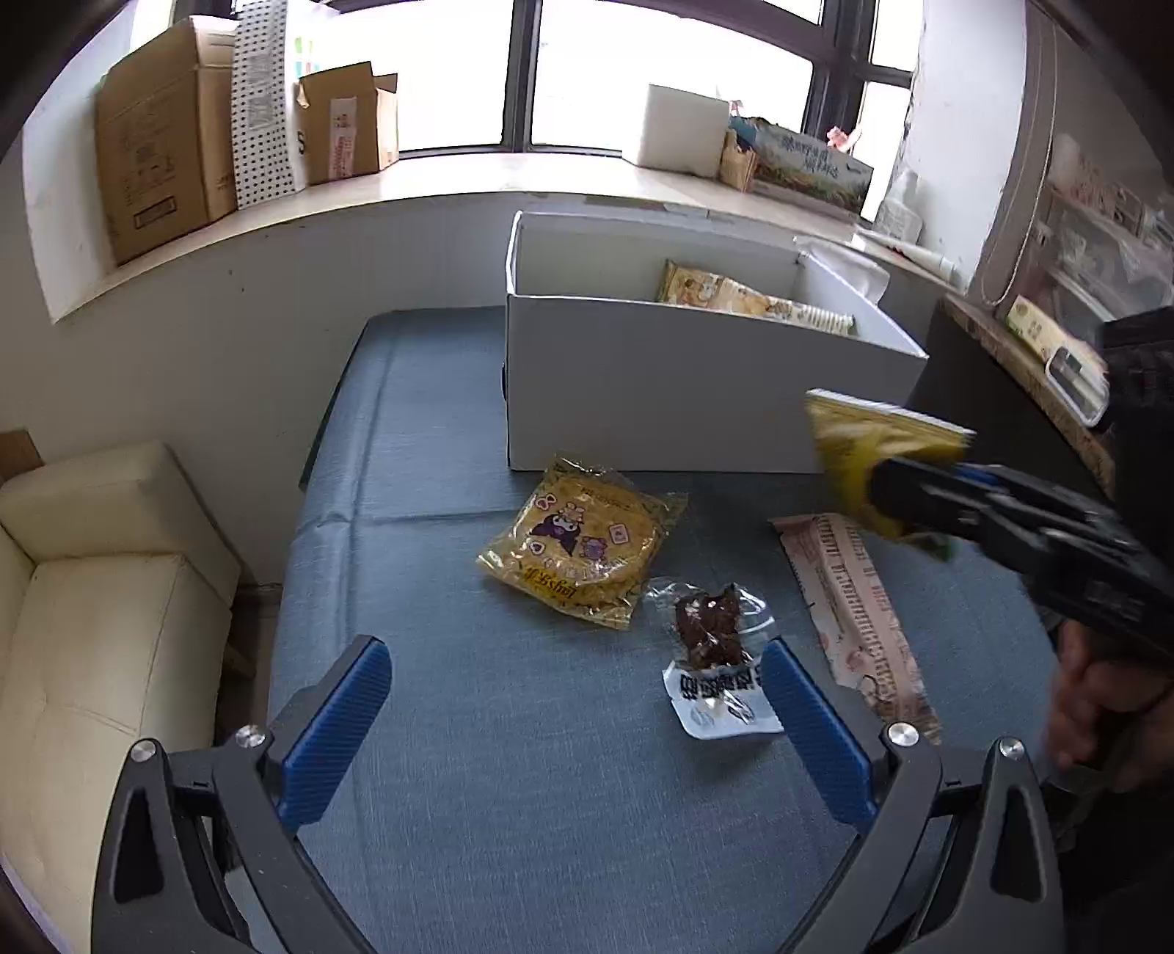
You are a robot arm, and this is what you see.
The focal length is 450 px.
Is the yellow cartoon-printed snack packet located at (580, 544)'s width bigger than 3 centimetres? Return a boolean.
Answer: true
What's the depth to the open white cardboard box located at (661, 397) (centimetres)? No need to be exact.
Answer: The depth is 25 centimetres.
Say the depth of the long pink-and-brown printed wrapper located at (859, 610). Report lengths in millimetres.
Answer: Its depth is about 211 millimetres.
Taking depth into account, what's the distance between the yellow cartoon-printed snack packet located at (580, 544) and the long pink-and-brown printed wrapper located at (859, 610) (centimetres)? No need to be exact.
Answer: 16 centimetres or so.
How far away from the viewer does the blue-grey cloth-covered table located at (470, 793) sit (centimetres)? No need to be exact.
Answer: Close to 16 centimetres.
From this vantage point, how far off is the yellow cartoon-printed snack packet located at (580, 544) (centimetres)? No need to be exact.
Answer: It's 23 centimetres away.
